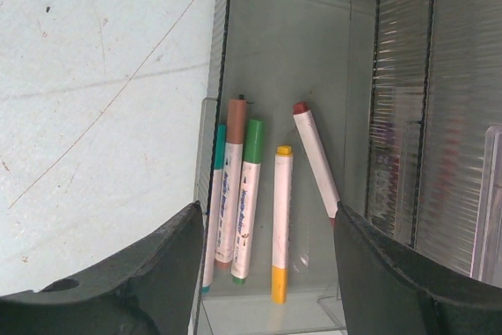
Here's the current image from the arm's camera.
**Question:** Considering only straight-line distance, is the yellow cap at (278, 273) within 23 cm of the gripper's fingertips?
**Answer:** Yep.

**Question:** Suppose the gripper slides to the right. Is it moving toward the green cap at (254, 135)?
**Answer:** Nope.

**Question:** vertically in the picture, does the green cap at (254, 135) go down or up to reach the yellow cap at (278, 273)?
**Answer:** down

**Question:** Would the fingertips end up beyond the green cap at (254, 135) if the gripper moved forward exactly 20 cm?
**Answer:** Yep.

